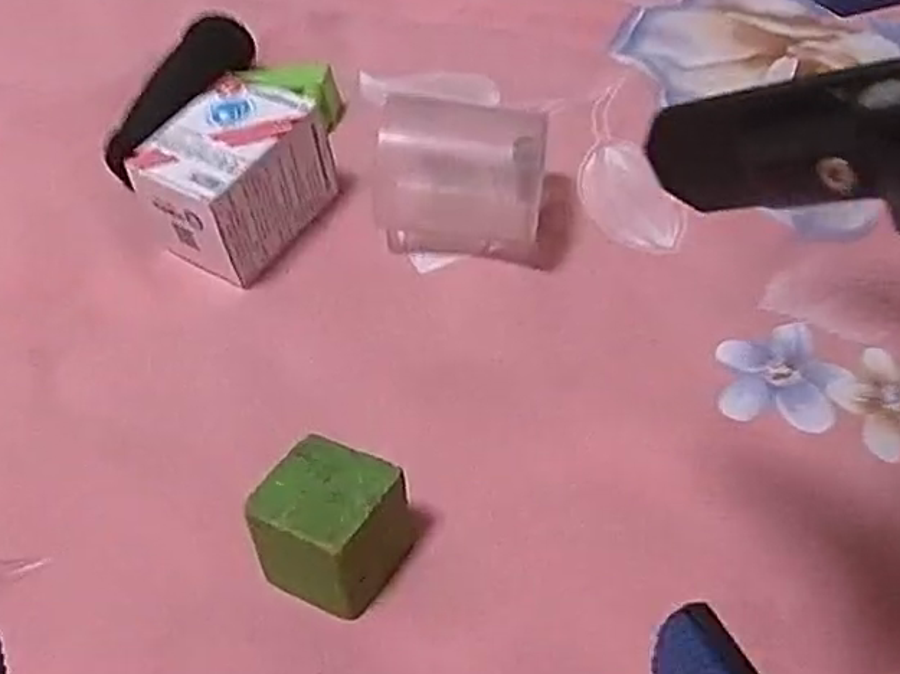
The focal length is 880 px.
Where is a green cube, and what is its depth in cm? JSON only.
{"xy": [329, 522], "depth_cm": 20.1}
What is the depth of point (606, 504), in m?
0.22
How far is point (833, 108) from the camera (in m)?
0.10
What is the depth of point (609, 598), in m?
0.20
